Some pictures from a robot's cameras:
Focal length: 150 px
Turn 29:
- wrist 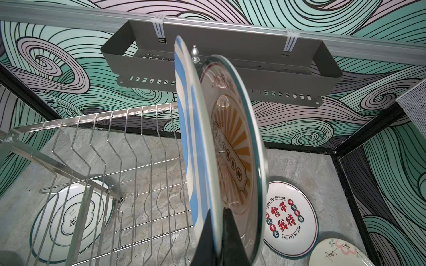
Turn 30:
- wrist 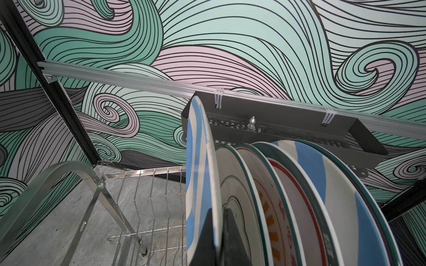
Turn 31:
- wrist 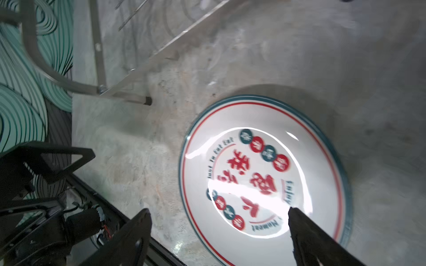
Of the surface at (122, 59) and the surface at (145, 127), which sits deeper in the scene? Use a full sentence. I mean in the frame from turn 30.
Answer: Checking the surface at (122, 59) against the surface at (145, 127), the farther from the camera turns out to be the surface at (145, 127).
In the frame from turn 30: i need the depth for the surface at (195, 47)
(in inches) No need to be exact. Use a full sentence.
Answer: By my estimate, the surface at (195, 47) is 14 inches from the camera.
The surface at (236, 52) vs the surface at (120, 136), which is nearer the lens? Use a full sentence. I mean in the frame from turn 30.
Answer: Between the surface at (236, 52) and the surface at (120, 136), the one closer to the camera is the surface at (236, 52).
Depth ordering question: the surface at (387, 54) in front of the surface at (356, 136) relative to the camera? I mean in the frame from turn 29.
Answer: Yes.
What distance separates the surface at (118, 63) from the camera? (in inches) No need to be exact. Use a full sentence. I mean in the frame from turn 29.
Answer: Along the camera's viewing axis, the surface at (118, 63) is 10 inches out.
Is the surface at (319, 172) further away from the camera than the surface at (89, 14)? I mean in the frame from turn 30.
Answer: No.
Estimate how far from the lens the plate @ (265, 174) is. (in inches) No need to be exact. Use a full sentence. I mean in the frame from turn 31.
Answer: The image puts the plate @ (265, 174) at a depth of 7 inches.
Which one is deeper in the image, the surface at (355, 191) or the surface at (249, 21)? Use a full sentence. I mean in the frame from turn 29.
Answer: Of the surface at (249, 21) and the surface at (355, 191), the one with the larger depth is the surface at (355, 191).
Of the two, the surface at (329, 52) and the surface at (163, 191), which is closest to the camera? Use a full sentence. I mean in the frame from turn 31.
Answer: The surface at (329, 52) and the surface at (163, 191) differ in depth, and the closer of them is the surface at (329, 52).
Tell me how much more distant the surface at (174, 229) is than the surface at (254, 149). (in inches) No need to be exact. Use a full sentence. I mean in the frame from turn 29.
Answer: From the camera, the surface at (174, 229) is more distant than the surface at (254, 149) by 14 inches.
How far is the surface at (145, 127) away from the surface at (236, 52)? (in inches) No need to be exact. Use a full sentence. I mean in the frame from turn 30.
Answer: The Euclidean distance from the surface at (145, 127) to the surface at (236, 52) measures 16 inches.
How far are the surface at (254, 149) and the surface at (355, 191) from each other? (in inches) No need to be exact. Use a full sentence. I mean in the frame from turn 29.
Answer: The 3D distance between the surface at (254, 149) and the surface at (355, 191) comes to 28 inches.
